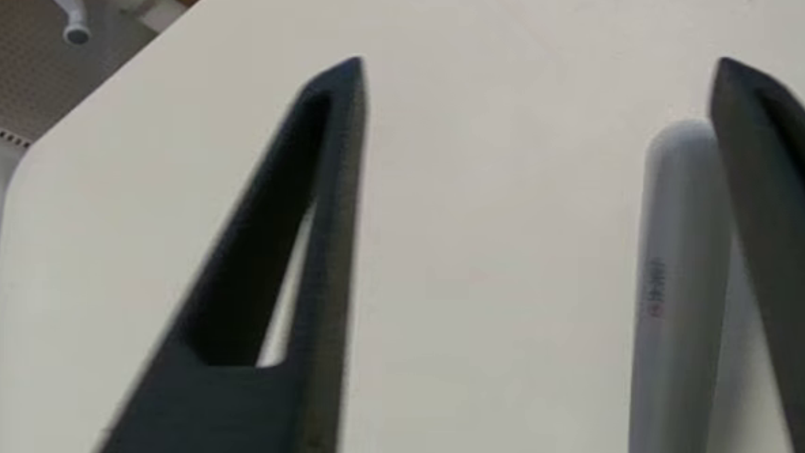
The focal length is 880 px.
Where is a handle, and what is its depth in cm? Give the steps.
Pixel: (680, 294)
Opposite edges: (638, 292), (726, 298)
Span in pixels = sqrt((726 - 638)**2 + (298 - 292)**2) = 88 px
Real span ~ 2.2 cm
Depth = focal length * real span / span in pixels = 880 * 2.2 / 88 = 22.0 cm
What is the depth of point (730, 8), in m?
0.287
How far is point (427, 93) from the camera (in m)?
0.359
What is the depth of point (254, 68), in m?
0.445
